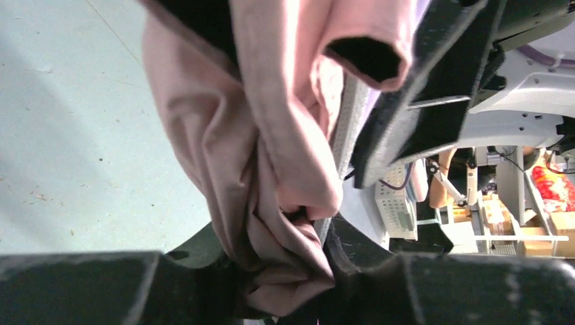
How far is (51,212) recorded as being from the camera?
0.184 m

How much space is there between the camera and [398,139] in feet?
0.418

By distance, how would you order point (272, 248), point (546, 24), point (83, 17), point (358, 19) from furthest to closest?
point (83, 17)
point (546, 24)
point (272, 248)
point (358, 19)

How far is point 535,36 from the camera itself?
186mm

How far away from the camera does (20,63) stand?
17.9cm

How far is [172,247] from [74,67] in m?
0.160

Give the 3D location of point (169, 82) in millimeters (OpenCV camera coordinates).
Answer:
(-26, -17, 63)

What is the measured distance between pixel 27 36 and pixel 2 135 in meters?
0.067

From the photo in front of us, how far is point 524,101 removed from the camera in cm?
29.0

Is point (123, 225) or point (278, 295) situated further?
point (123, 225)

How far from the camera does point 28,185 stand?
17.6cm

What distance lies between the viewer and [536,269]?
0.111 feet

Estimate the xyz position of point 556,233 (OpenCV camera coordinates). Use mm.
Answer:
(3122, 824, 3383)

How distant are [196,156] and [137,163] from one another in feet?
0.651

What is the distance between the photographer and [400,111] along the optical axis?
0.115 m

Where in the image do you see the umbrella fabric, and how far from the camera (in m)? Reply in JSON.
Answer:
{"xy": [271, 203], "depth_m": 0.070}

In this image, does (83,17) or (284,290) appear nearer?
(284,290)

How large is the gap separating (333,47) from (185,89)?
0.106 feet
